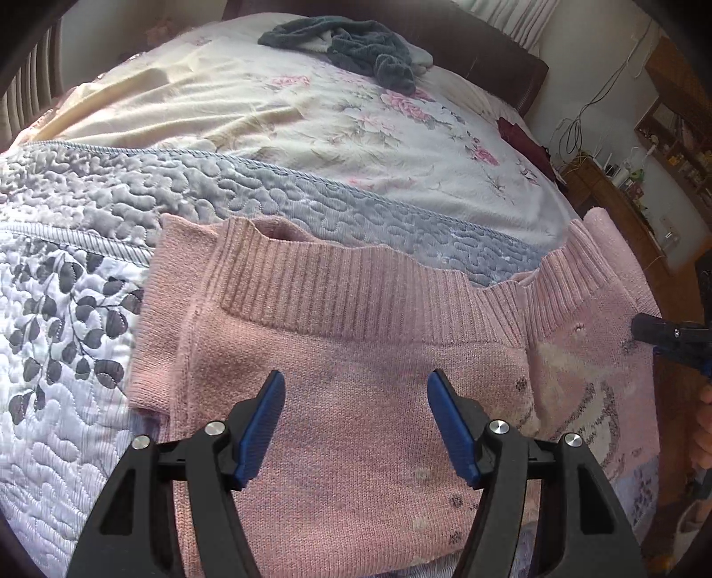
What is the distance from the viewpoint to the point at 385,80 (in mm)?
594

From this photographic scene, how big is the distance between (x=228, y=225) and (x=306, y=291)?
3.21 inches

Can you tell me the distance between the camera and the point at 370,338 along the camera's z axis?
0.206 meters

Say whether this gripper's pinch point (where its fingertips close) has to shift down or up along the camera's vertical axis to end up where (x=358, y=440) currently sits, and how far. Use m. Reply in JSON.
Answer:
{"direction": "down", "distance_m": 0.064}

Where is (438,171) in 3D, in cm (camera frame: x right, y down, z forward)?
(15.3, -24.2, 44.8)

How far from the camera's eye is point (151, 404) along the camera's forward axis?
4.66 inches

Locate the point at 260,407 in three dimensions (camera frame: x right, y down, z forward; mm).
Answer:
(-34, 37, 89)

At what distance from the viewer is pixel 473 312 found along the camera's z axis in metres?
0.218

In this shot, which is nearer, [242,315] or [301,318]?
[242,315]

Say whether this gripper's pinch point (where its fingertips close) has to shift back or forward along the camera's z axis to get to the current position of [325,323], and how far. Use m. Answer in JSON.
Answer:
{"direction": "forward", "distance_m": 0.070}

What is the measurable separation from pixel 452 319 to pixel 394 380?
67 millimetres

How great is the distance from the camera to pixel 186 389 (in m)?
0.126

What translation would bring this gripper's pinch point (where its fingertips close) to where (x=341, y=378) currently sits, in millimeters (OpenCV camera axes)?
(-10, 20, 62)

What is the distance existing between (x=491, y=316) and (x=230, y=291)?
214 mm

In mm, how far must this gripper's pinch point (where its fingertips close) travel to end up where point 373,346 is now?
76

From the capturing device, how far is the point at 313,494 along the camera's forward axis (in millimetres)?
144

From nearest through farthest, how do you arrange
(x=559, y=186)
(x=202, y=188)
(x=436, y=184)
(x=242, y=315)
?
1. (x=242, y=315)
2. (x=202, y=188)
3. (x=436, y=184)
4. (x=559, y=186)

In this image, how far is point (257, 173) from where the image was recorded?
0.272m

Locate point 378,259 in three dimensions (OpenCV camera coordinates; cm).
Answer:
(1.8, -3.5, 21.7)

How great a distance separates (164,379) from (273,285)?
104 mm

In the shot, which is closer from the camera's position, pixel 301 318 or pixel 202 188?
pixel 301 318

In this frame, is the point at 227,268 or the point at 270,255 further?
the point at 270,255

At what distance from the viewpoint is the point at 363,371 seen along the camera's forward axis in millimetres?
200

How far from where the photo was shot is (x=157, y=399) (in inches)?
4.79

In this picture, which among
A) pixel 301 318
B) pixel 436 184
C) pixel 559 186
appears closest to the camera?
pixel 301 318

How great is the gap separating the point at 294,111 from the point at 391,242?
0.288 meters

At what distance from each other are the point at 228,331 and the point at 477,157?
0.680m
